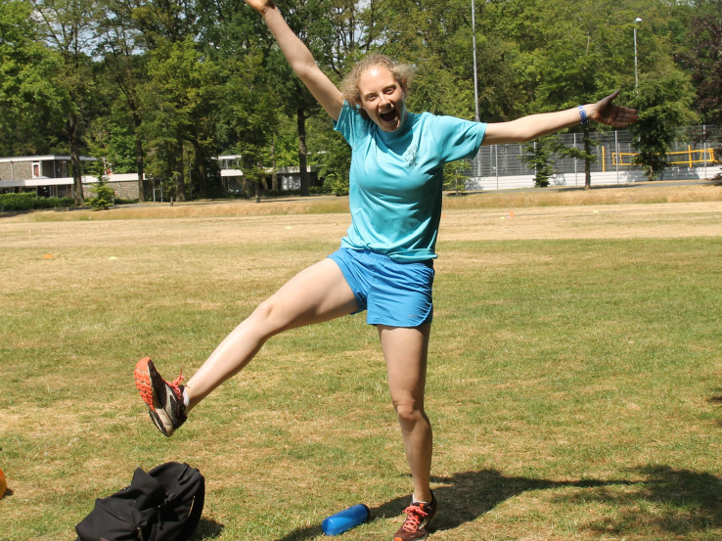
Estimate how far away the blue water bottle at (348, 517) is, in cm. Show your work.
Edge pixels: (322, 531), (369, 510)
True span ≈ 27.0 cm
Span in pixels = √((369 - 322)² + (531 - 510)²) = 51 px
Focal length ≈ 860 px
Depth = focal length · true span / span in pixels = 860 · 27.0 / 51 = 455.3 cm
